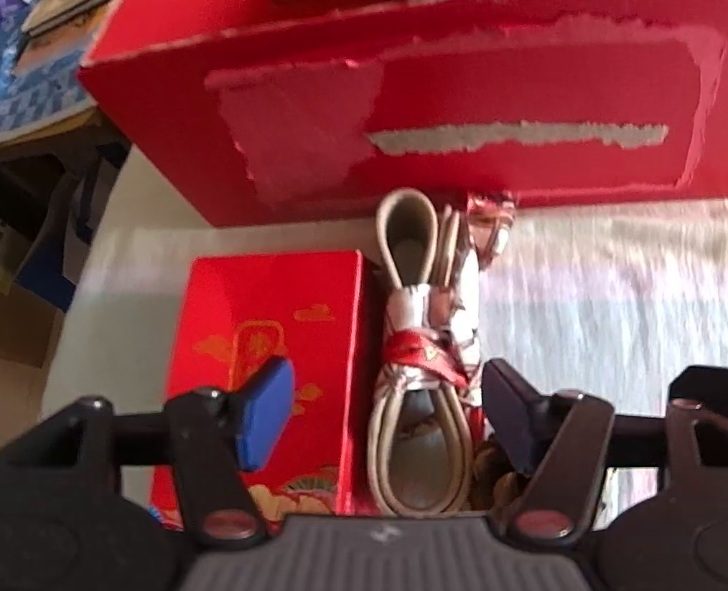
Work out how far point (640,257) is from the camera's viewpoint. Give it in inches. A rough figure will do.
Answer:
Around 9 inches.
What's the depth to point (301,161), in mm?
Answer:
About 224 millimetres from the camera.
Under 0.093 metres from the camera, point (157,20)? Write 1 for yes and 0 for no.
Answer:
0
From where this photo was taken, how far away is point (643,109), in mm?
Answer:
Roughly 172 millimetres from the viewpoint.
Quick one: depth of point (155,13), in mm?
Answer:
Its depth is about 216 millimetres.
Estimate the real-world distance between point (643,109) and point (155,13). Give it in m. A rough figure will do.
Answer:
0.22 metres
